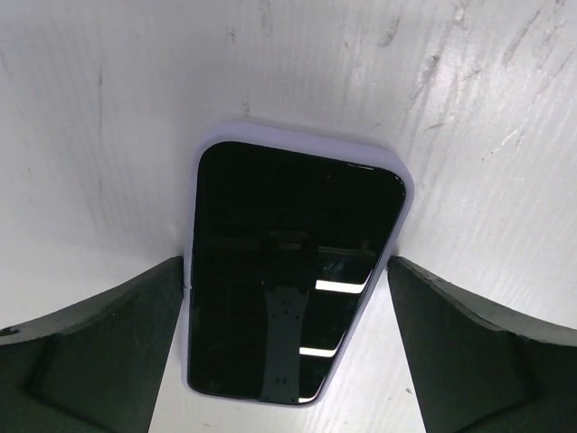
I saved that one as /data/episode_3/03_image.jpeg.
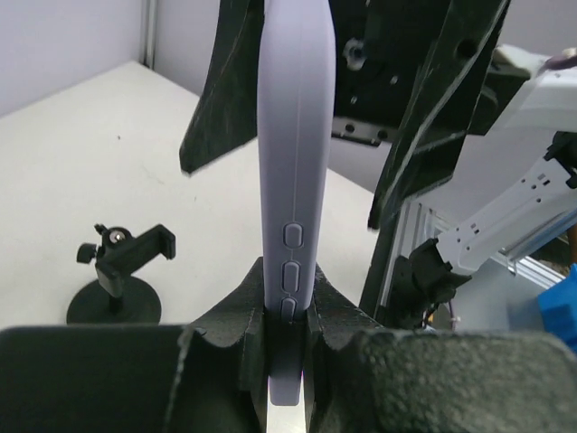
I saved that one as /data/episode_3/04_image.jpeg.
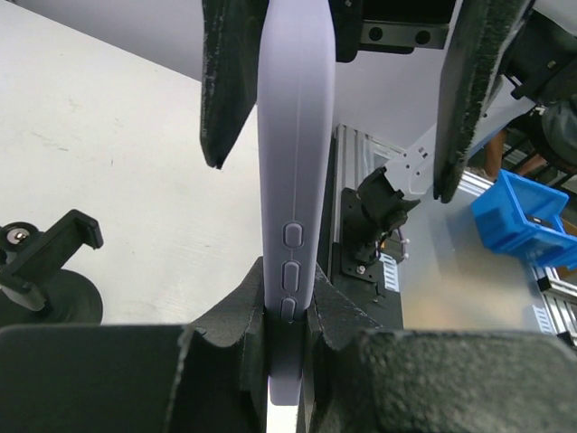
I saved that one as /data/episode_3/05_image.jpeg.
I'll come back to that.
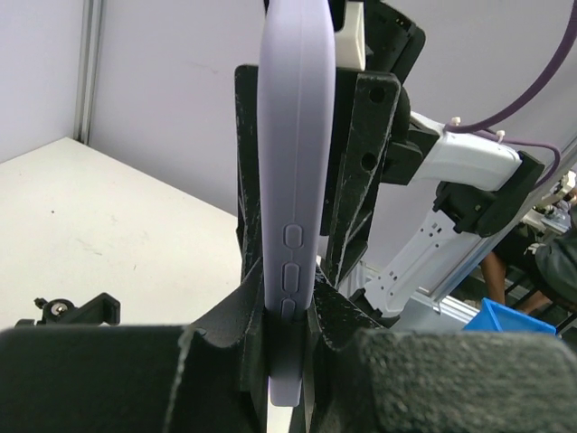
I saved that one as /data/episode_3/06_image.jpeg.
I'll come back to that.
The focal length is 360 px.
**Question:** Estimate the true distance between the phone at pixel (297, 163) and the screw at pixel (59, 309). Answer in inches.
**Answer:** 14.8 inches

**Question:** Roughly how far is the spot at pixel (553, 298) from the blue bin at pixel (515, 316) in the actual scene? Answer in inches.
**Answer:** 50.3 inches

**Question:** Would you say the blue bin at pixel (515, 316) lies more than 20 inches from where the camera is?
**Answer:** yep

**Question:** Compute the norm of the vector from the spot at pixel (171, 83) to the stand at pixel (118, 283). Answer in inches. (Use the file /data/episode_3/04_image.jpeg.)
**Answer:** 26.3 inches

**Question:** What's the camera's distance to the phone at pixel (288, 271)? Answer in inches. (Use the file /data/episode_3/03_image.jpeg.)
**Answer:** 5.5 inches

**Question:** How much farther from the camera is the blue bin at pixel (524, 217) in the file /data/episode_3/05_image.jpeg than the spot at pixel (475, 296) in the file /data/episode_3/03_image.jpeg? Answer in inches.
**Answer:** 24.0 inches

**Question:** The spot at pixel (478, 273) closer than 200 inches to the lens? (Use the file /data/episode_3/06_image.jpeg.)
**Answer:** yep

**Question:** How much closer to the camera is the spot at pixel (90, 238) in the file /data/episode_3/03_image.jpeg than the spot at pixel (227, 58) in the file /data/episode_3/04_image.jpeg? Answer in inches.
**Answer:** 1.2 inches

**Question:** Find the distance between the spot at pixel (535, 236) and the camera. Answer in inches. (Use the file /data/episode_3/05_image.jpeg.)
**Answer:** 28.9 inches

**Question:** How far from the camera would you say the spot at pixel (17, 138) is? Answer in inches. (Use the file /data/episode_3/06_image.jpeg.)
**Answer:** 28.8 inches

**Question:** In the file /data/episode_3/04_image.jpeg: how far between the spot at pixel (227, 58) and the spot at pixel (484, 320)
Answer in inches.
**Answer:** 28.8 inches

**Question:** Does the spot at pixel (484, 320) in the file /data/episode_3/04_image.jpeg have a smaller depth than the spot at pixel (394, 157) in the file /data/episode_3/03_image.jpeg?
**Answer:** nope

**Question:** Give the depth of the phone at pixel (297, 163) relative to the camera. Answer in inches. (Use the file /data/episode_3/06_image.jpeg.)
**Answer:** 2.6 inches

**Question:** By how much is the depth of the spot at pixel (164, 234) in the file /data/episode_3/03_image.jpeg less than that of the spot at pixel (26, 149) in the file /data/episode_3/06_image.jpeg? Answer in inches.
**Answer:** 24.7 inches

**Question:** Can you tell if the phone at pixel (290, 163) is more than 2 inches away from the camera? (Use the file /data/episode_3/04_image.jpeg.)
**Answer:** yep

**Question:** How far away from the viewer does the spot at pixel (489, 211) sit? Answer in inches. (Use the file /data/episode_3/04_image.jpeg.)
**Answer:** 19.2 inches

